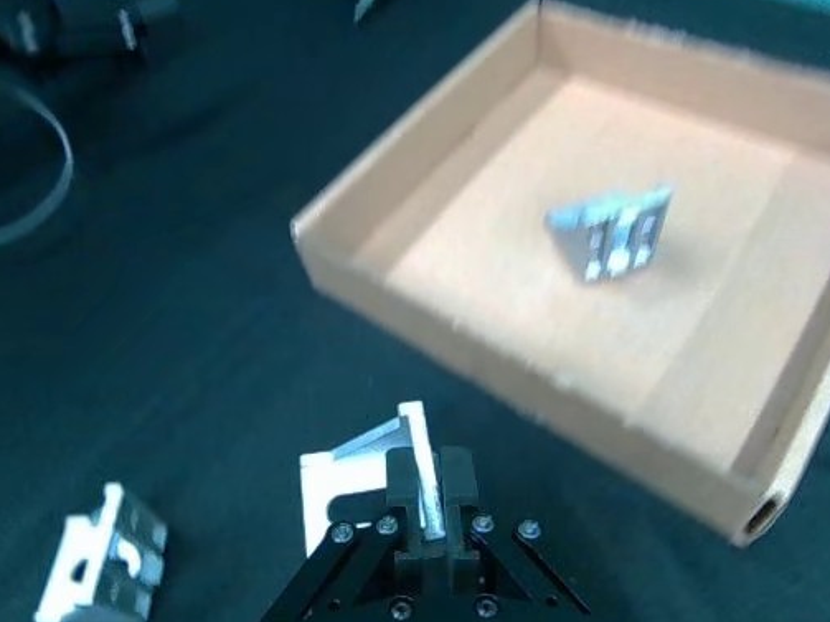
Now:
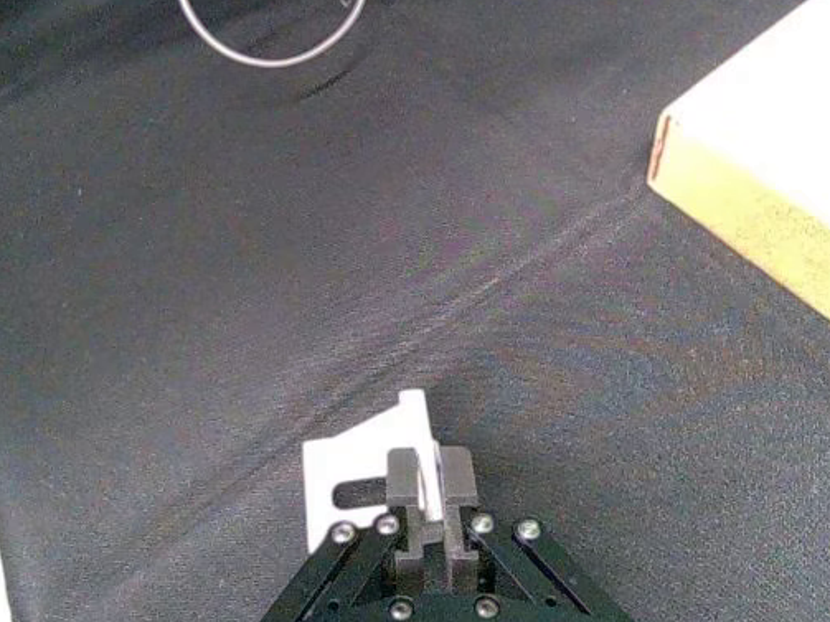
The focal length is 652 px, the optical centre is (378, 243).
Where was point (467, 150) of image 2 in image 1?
[167, 287]
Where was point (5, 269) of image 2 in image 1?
out of view
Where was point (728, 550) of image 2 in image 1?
hidden
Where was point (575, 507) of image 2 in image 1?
[253, 562]
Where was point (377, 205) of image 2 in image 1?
[92, 348]
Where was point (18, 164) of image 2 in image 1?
out of view
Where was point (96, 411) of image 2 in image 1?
out of view
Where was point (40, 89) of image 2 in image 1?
out of view
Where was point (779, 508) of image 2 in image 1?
hidden
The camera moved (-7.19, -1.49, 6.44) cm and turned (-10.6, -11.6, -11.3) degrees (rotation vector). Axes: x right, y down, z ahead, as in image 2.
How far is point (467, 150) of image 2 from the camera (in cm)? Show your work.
In image 1: (167, 287)
Lens distortion: small
Corrected for the turn = (167, 287) rotated by (10.6, 11.6, 11.3) degrees = (311, 139)
Shift in x = 311 - 467 = -156 px
Pixels from centre = 311 - 378 = -67 px
Depth = (focal length * move right - pixels from centre * move ahead) / shift = (652 * (-7.19) - (-67) * 6.44) / (-156) = (-4687.88 - (-431.48)) / (-156) = -4256.4 / (-156) = 27.3 cm
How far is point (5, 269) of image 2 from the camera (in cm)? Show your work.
In image 1: out of view, so can't triangulate
Depth by eye ≈ 28.2 cm
